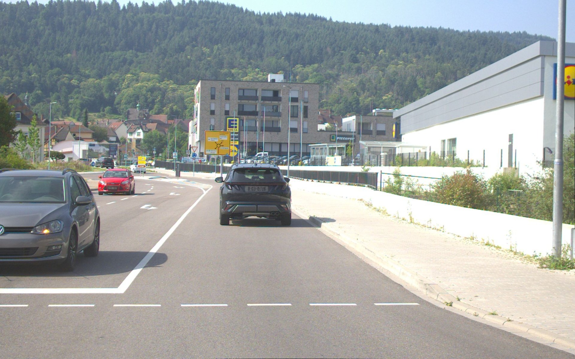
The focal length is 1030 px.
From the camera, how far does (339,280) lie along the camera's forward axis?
13.7 metres

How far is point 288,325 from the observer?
9763mm

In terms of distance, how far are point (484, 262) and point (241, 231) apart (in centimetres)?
932

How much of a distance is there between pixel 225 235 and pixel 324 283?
30.2 feet

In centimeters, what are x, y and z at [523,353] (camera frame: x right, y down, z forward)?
(193, 143, 833)

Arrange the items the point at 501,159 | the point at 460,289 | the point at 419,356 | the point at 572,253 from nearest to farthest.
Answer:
the point at 419,356 → the point at 460,289 → the point at 572,253 → the point at 501,159

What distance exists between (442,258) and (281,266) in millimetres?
2533

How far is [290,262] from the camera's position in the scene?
16.3 metres

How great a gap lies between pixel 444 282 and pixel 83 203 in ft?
18.6

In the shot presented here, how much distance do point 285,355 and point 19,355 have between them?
6.95 feet

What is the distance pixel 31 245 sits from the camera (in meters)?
13.9

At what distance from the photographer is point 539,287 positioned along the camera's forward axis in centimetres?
1233

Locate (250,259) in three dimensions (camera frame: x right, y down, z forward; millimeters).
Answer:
(-577, 1359, 16817)

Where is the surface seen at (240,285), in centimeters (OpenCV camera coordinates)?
(-58, 139, 1314)

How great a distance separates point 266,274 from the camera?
14.4 metres

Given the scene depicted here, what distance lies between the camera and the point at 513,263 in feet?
50.2

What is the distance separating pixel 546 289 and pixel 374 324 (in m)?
3.28

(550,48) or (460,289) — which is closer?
(460,289)

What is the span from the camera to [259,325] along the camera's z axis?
9.69 metres

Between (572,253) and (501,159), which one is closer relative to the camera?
(572,253)

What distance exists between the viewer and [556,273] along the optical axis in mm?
13854

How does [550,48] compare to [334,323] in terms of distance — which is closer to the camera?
[334,323]

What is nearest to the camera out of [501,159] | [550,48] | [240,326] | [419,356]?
[419,356]
